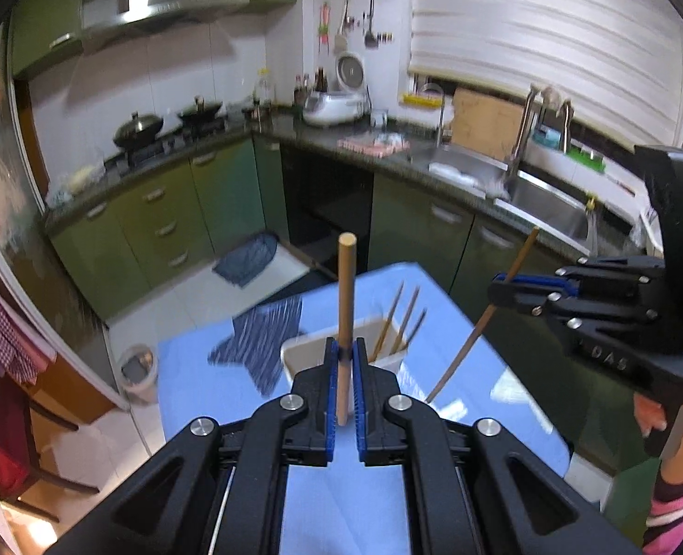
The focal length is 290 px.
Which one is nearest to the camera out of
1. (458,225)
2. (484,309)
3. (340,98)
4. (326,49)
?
(458,225)

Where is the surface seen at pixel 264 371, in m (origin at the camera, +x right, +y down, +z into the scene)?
(-0.135, 0.164, 0.466)

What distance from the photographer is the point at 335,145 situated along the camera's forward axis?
1.097m

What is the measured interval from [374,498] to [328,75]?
196.3cm

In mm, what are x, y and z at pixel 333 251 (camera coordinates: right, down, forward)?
(-43, -132, 1471)

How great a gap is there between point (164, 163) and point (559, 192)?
1.826 metres

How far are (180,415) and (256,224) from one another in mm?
1609

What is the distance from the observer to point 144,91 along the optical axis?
118.2 cm

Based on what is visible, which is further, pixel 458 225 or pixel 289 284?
pixel 289 284

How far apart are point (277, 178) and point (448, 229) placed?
100.1 centimetres

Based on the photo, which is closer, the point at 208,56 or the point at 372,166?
the point at 372,166

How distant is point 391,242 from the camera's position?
1.117 m

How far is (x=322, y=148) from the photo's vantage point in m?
1.101

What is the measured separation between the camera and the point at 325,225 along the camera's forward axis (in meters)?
1.393

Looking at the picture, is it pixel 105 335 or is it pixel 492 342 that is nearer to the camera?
pixel 492 342

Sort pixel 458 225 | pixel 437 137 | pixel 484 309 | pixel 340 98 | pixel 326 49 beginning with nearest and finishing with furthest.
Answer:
pixel 458 225
pixel 484 309
pixel 437 137
pixel 340 98
pixel 326 49

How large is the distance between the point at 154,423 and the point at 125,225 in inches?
39.00

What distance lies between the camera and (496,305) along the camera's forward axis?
0.550 ft

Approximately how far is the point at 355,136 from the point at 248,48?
131.4 centimetres

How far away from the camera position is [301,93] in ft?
4.935

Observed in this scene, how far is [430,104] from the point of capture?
1.179 metres

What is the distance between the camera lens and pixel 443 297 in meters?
0.592

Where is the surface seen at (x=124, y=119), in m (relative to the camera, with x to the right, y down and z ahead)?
(-1.363, -0.989, 1.187)
